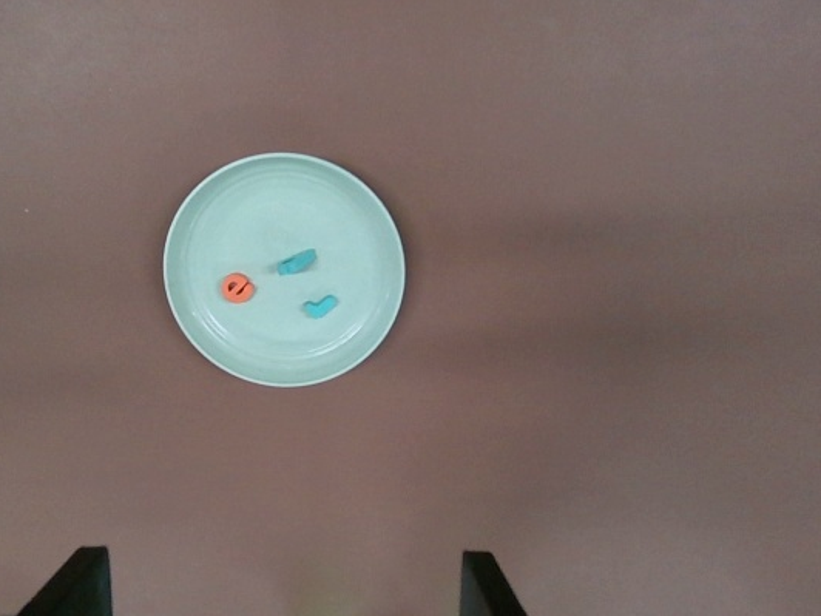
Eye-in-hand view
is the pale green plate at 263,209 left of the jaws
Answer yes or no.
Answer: yes
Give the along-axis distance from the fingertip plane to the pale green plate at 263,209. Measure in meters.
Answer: 0.34
